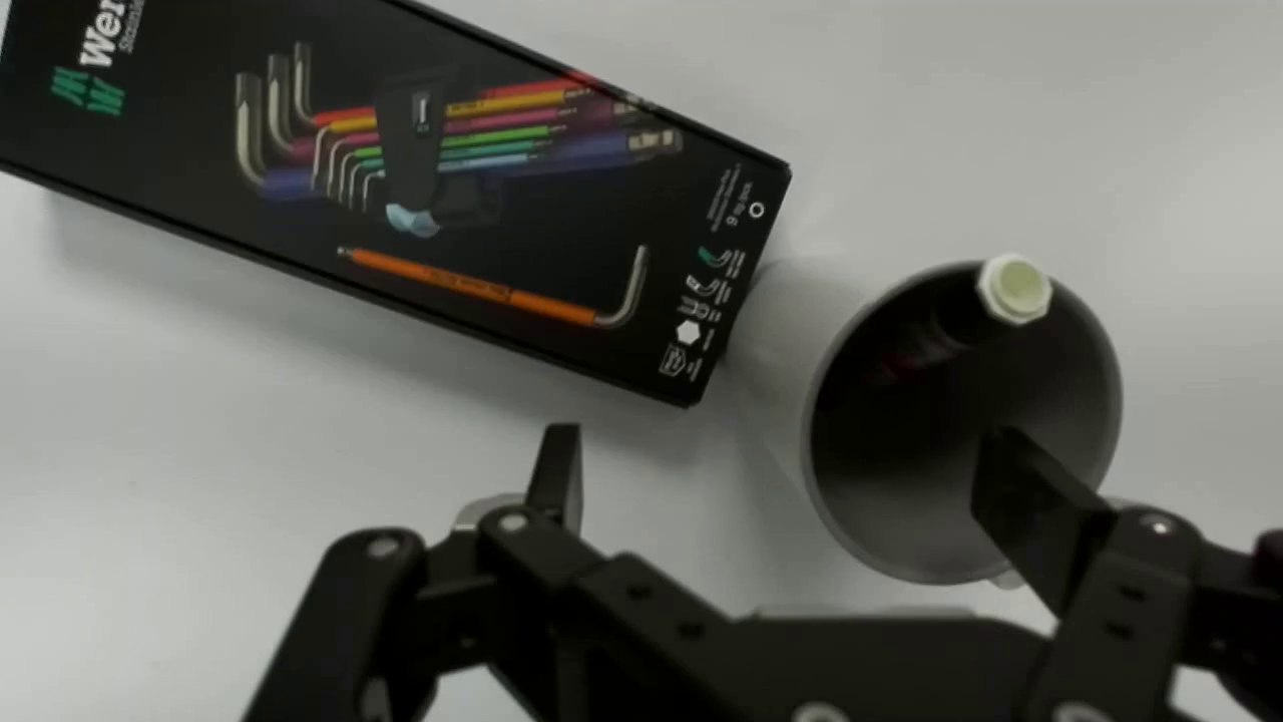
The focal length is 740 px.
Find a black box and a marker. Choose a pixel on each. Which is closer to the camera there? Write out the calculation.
Black box: at (471, 201), depth ~ 24.4 cm
Marker: at (1002, 292), depth ~ 16.0 cm
Depths: 16.0 < 24.4
Closer: marker
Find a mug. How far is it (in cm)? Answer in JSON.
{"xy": [792, 331], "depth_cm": 20.5}
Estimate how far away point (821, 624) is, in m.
0.096
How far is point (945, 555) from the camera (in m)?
0.195
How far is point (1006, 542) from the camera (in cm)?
14.7
